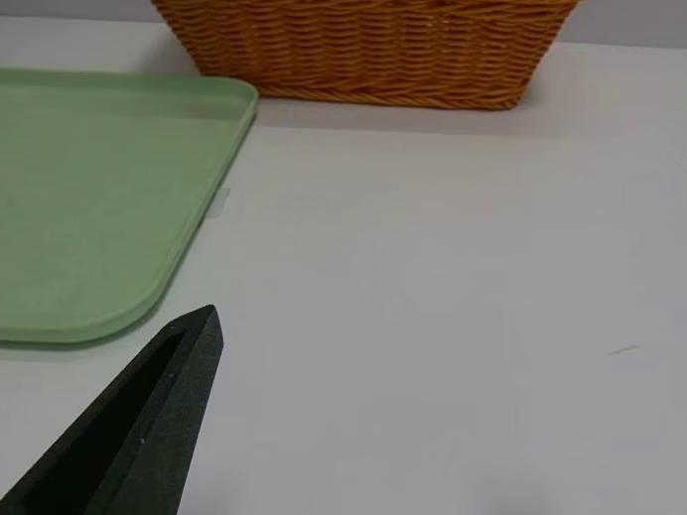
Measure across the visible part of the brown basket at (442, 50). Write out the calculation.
Actual size: about 23.9 cm
Edges: (187, 50), (545, 50)
Apparent size = 545 - 187 = 358 px
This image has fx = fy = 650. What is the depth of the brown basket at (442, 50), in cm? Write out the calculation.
Distance from the camera = focal length * actual size / apparent size = 650 * 23.9 / 358 = 43.4 cm
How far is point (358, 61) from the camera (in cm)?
42.7
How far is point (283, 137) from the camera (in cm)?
41.2
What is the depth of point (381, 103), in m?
0.455
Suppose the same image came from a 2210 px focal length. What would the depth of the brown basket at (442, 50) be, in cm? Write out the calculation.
Distance from the camera = focal length * actual size / apparent size = 2210 * 23.9 / 358 = 147.5 cm
